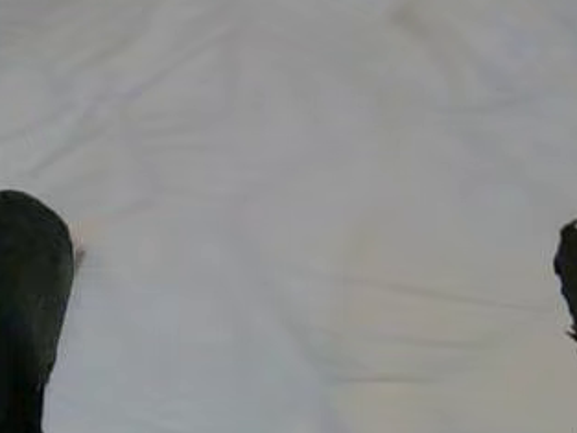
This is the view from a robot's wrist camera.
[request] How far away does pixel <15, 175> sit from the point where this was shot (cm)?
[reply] 36.7
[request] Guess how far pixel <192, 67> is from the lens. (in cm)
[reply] 39.4
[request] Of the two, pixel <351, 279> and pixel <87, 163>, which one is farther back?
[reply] pixel <87, 163>
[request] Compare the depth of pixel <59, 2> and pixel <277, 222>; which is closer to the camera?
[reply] pixel <277, 222>
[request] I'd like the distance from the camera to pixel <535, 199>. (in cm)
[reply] 27.7
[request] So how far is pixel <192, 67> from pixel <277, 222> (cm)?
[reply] 13.2
